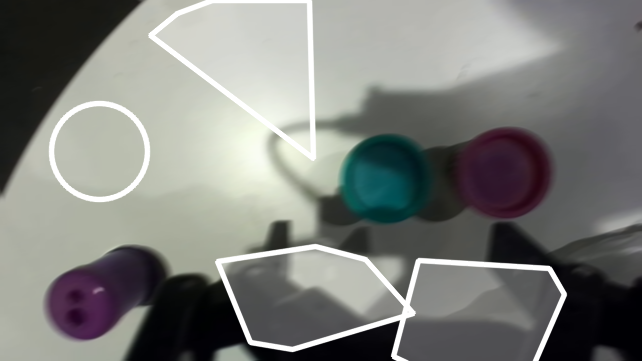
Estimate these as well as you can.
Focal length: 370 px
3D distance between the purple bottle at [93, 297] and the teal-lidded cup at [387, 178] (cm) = 19.1
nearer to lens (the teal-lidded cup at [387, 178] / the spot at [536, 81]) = teal-lidded cup at [387, 178]
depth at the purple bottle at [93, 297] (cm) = 22.6
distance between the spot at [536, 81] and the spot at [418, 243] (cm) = 13.6
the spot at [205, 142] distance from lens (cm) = 27.1
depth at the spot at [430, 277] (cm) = 27.4
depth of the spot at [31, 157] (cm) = 28.1
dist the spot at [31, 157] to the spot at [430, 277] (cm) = 31.1
